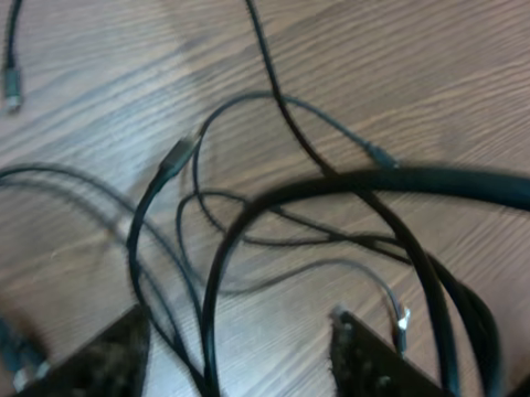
**Question:** need to line the fingers up with the small plug near (10, 72), which way, left or right?
**Answer:** left

**Question:** Does the TCP fall short of the small plug near (10, 72) after 300 millimeters along its heading? Answer yes or no.
**Answer:** No

**Question:** Does the robot need to move its hand up or down, as its camera sees things, to point at the small plug near (10, 72)?
**Answer:** up

